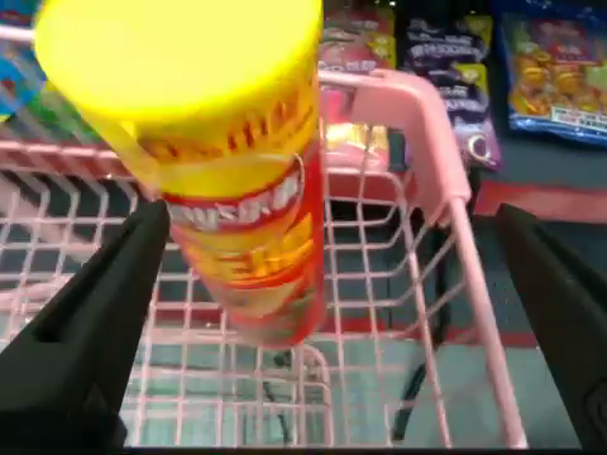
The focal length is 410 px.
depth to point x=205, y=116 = 8.6 cm
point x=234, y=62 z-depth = 8.6 cm
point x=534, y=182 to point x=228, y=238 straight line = 43.8 cm
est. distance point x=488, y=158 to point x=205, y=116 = 44.0 cm
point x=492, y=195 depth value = 47.0 cm
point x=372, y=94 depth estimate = 21.6 cm
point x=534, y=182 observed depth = 46.5 cm
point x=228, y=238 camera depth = 13.4 cm
